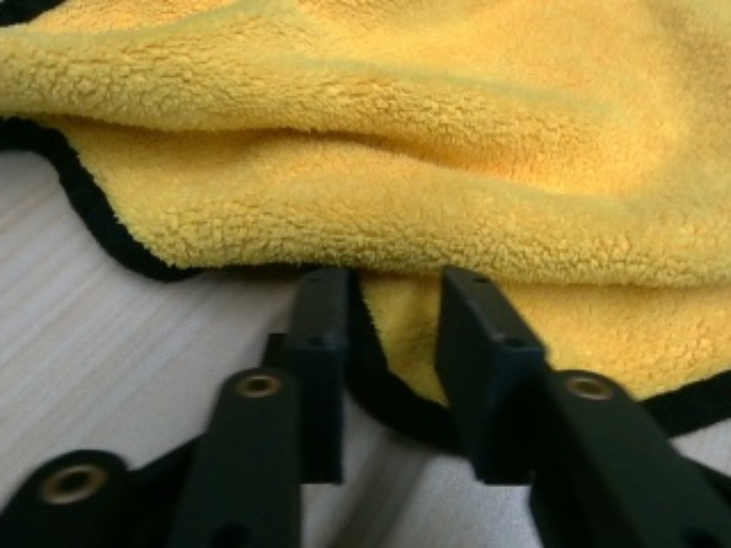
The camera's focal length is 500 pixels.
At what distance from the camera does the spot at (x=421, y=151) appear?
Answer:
about 0.120 metres
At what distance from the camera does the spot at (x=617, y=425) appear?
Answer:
about 0.063 metres
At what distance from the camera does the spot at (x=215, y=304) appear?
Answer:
about 0.116 metres
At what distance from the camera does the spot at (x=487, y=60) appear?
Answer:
about 0.154 metres
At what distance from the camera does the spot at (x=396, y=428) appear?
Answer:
about 0.106 metres
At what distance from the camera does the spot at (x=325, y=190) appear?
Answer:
about 0.102 metres
